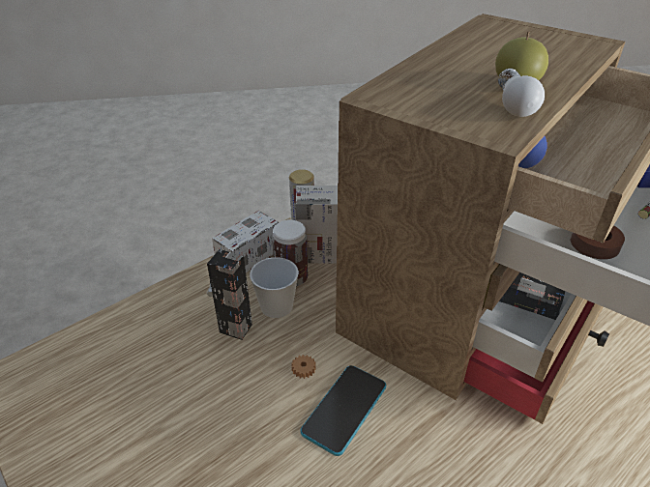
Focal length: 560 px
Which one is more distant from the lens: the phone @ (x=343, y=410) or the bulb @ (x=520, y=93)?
Between the phone @ (x=343, y=410) and the bulb @ (x=520, y=93), the object deeper in the scene is the phone.
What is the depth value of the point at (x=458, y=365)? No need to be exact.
In camera coordinates, the point at (x=458, y=365) has a depth of 34 inches.
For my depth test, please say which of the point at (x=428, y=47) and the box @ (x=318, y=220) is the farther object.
Of the point at (x=428, y=47) and the box @ (x=318, y=220), the one with the larger depth is the box @ (x=318, y=220).
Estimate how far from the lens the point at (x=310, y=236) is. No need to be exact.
As far as I can tell, the point at (x=310, y=236) is 44 inches from the camera.
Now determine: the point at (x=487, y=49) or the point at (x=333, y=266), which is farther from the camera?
Comparing how far the point at (x=487, y=49) and the point at (x=333, y=266) are from the camera, the farther is the point at (x=333, y=266).
